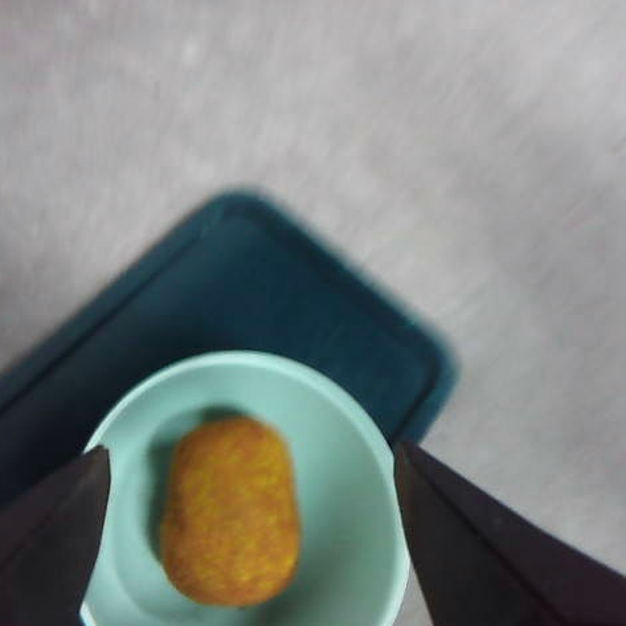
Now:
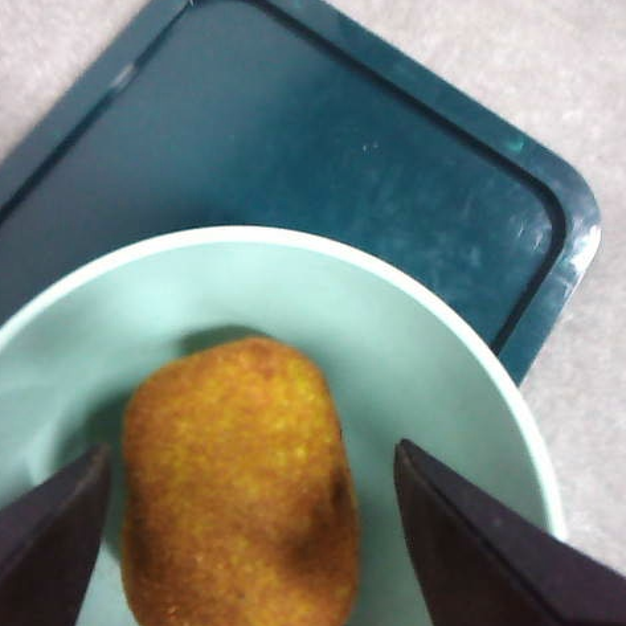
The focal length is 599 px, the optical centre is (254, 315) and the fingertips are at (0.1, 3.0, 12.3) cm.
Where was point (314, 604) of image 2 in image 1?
[274, 565]
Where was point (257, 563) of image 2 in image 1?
[246, 536]
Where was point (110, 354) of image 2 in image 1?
[164, 417]
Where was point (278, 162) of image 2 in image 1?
[267, 314]
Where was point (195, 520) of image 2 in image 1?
[213, 510]
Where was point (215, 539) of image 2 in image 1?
[224, 521]
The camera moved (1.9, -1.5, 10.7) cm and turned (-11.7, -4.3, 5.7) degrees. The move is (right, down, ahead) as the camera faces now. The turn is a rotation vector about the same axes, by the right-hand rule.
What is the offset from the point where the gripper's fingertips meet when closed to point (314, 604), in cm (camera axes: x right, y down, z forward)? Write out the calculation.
Match in image 1: (274, 565)
Lens distortion: small
Corrected for the turn = (274, 565) rotated by (11.7, 4.3, -5.7) degrees = (334, 427)
Shift in y = 427 - 604 = -177 px
Pixels from centre = 427 - 315 = 112 px
Depth = (focal length * move down - pixels from centre * move ahead) / shift = (599 * (-1.5) - 112 * 10.7) / (-177) = (-898.5 - 1198.4) / (-177) = -2096.9 / (-177) = 11.8 cm
Right of the camera = (x - centre x) * depth / focal length = (314 - 254) * 11.8 / 599 = 1.2 cm
Down from the camera = (y - centre y) * depth / focal length = (604 - 315) * 11.8 / 599 = 5.7 cm
From the fingertips = (right, down, depth) - fingertips = (1.2, 5.7, 11.8) - (0.1, 3.0, 12.3) = (1.1, 2.7, -0.5) cm
Between the fingers? no
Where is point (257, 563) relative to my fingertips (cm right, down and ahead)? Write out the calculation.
Match in image 1: (246, 536)
Lens distortion: small
Corrected for the turn = (246, 536) rotated by (11.7, 4.3, -5.7) degrees = (305, 403)
Shift in y = 403 - 563 = -160 px
Pixels from centre = 403 - 315 = 88 px
Depth = (focal length * move down - pixels from centre * move ahead) / shift = (599 * (-1.5) - 88 * 10.7) / (-160) = (-898.5 - 941.6) / (-160) = -1840.1 / (-160) = 11.5 cm
Right of the camera = (x - centre x) * depth / focal length = (257 - 254) * 11.5 / 599 = 0.1 cm
Down from the camera = (y - centre y) * depth / focal length = (563 - 315) * 11.5 / 599 = 4.8 cm
From the fingertips = (right, down, depth) - fingertips = (0.1, 4.8, 11.5) - (0.1, 3.0, 12.3) = (0.0, 1.8, -0.8) cm
Between the fingers? maybe
